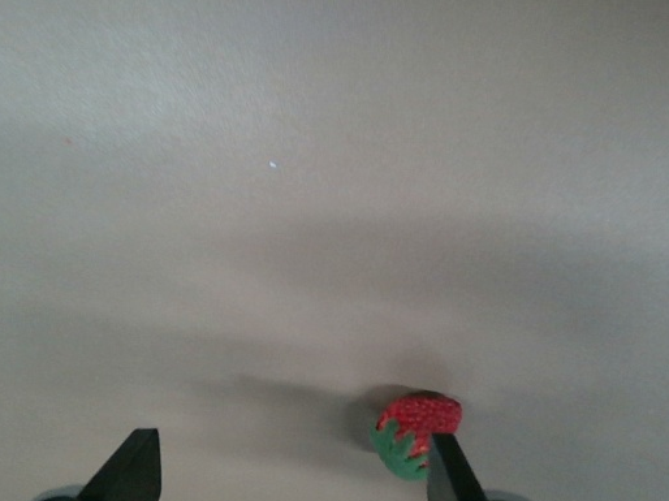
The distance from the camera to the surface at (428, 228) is 20 centimetres.
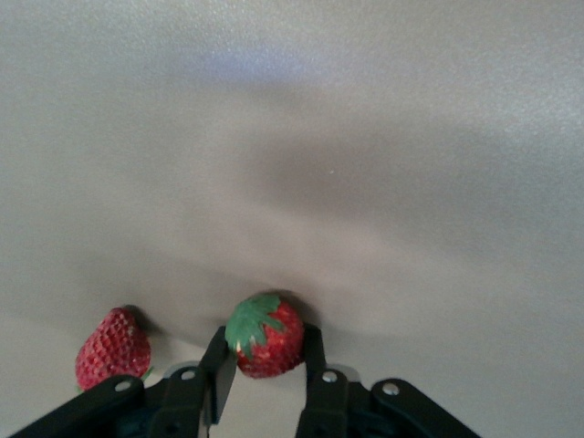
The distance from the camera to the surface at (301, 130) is 12 centimetres.
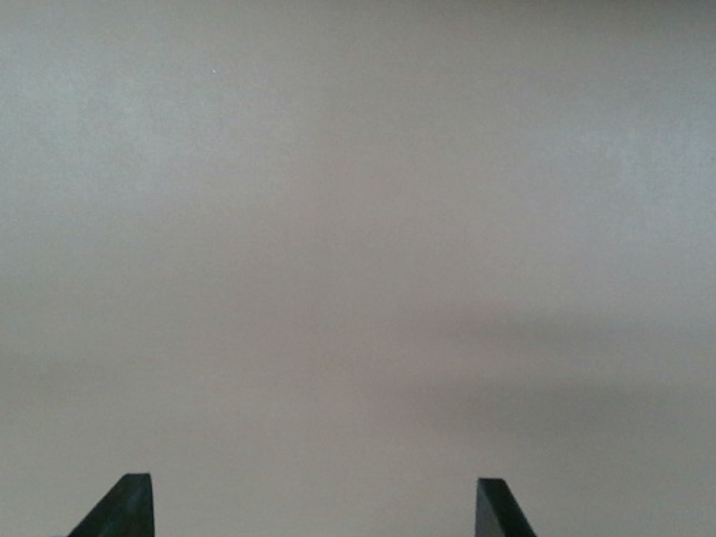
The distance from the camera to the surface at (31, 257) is 55 centimetres.
